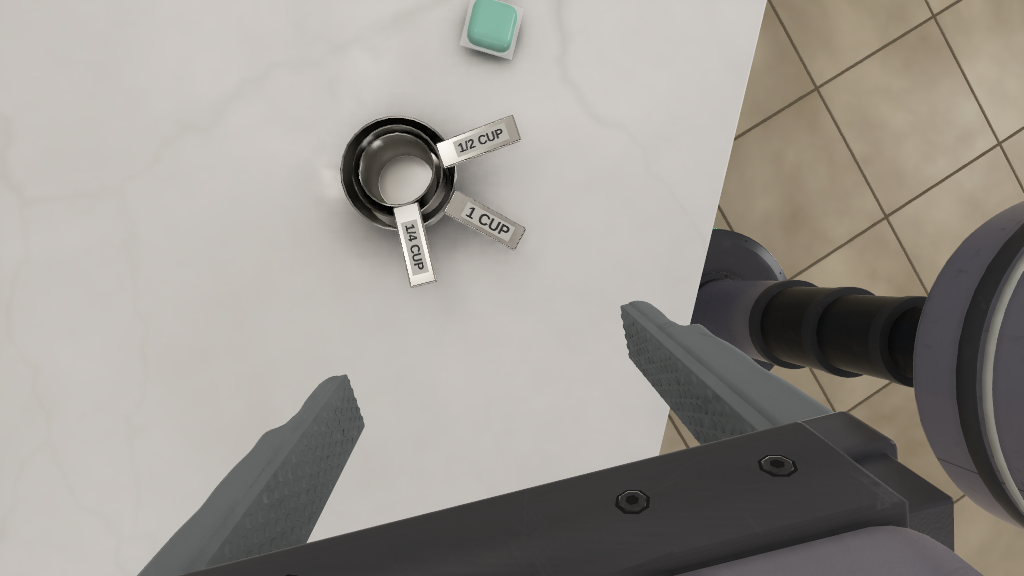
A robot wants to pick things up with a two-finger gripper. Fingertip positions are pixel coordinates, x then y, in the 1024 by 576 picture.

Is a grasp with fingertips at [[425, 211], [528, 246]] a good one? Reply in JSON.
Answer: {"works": false, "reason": "blocked"}

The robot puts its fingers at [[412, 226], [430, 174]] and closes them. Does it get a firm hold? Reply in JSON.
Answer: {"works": false, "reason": "slips"}

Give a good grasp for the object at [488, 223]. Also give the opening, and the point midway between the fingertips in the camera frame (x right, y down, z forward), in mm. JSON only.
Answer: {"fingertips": [[470, 248], [489, 197]], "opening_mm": 44, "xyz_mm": [-26, -53, 369]}

